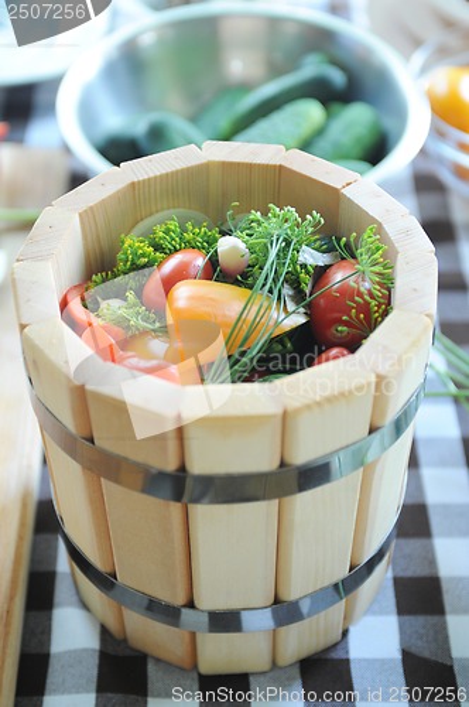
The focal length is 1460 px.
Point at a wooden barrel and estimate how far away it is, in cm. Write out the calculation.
Position in the image: (238, 456)
Opposite edges: (208, 146), (242, 668)
Size in the image = √((242 − 208)² + (668 − 146)²) = 523 px
Physical size ≈ 30.4 cm
Depth = focal length × physical size ÷ size in the image = 1460 × 30.4 ÷ 523 = 84.9 cm
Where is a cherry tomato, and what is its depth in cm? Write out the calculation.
Position in the image: (345, 307)
Opposite edges: (336, 345), (355, 260)
Size in the image = √((355 − 336)² + (345 − 260)²) = 87 px
Physical size ≈ 5.2 cm
Depth = focal length × physical size ÷ size in the image = 1460 × 5.2 ÷ 87 = 87.3 cm
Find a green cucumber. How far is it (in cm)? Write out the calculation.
Position in the image: (287, 92)
Opposite edges: (221, 136), (343, 71)
Size in the image = √((343 − 221)² + (136 − 71)²) = 138 px
Physical size ≈ 12.0 cm
Depth = focal length × physical size ÷ size in the image = 1460 × 12.0 ÷ 138 = 127.0 cm
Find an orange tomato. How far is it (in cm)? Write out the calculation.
Position in the image: (216, 318)
Opposite edges: (167, 318), (293, 324)
Size in the image = √((293 − 167)² + (324 − 318)²) = 126 px
Physical size ≈ 7.3 cm
Depth = focal length × physical size ÷ size in the image = 1460 × 7.3 ÷ 126 = 84.6 cm
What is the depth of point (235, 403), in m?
0.770
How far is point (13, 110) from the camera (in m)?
1.435
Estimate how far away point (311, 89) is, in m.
1.274
